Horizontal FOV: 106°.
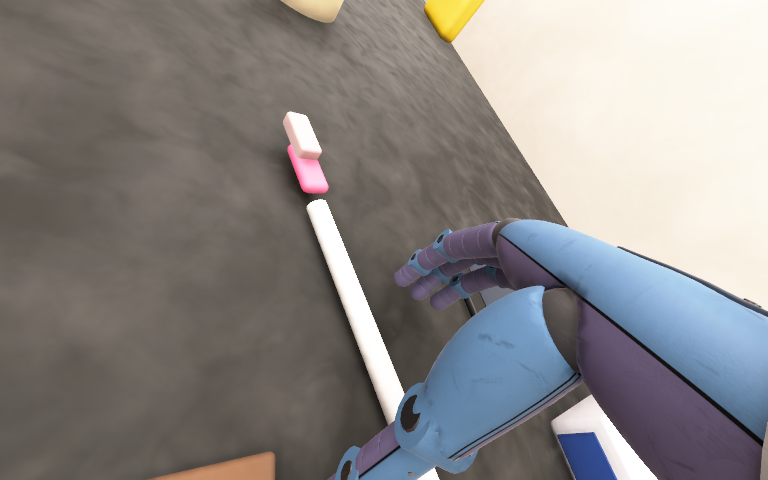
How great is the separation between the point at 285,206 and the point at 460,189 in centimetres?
27.1

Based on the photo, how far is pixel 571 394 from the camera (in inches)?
12.40

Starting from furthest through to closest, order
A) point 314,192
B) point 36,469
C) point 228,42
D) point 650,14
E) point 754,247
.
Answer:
point 650,14 → point 754,247 → point 228,42 → point 314,192 → point 36,469

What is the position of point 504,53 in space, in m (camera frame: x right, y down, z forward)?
(0.647, -1.002, 1.566)

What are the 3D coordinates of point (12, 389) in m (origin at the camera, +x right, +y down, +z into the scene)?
(-0.132, 0.053, 0.104)

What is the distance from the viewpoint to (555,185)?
1.336 meters

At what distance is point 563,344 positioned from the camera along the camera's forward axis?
73mm

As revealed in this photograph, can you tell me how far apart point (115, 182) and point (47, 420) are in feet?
0.366

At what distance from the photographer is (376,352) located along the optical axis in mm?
181

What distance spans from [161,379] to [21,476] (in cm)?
4.2

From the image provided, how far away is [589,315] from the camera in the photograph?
0.224 ft

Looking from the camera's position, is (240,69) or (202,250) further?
(240,69)

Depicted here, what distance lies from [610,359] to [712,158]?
1.418 m

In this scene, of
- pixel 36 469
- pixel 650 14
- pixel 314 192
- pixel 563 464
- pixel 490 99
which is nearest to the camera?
pixel 36 469

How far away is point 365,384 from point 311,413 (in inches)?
1.49

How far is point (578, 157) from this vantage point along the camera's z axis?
127.2cm

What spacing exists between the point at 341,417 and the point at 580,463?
0.723ft

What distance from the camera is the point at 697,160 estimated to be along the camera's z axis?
997 millimetres

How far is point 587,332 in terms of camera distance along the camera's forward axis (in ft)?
0.220

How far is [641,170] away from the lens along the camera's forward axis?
3.635ft

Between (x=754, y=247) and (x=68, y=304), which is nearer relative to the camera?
(x=68, y=304)

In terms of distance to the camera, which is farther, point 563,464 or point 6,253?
point 563,464

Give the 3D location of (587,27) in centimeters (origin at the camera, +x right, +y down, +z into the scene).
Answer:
(88.8, -92.7, 127.2)
